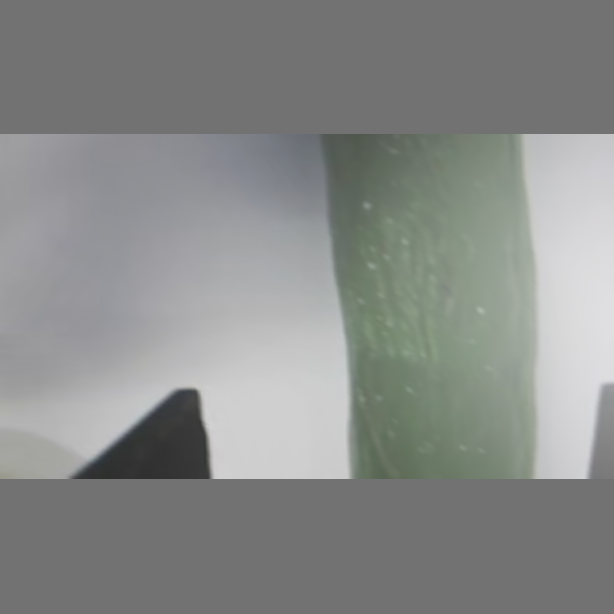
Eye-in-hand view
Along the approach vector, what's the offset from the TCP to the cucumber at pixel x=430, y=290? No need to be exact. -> 0.04 m
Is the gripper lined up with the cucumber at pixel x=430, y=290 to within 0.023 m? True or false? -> true
